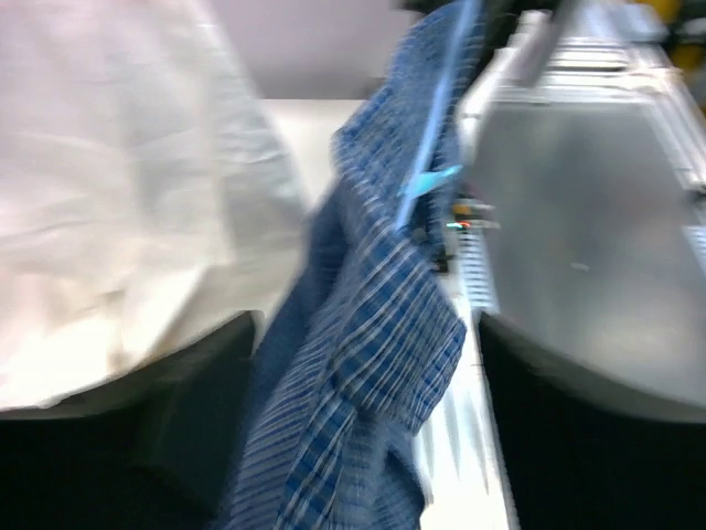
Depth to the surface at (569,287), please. Around 60.3 centimeters.
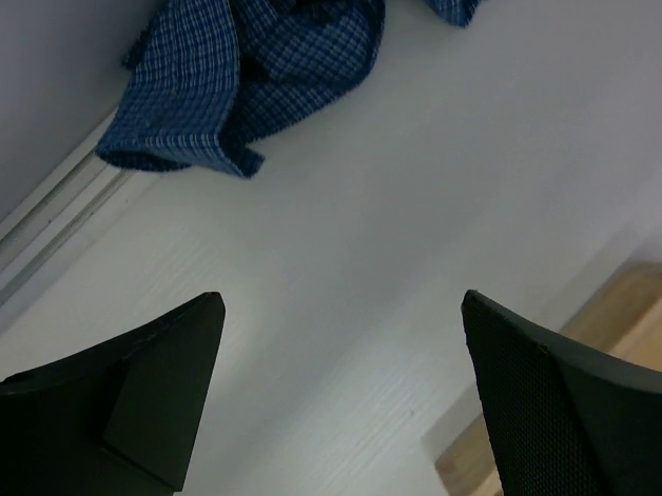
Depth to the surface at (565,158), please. Around 32.3 centimeters.
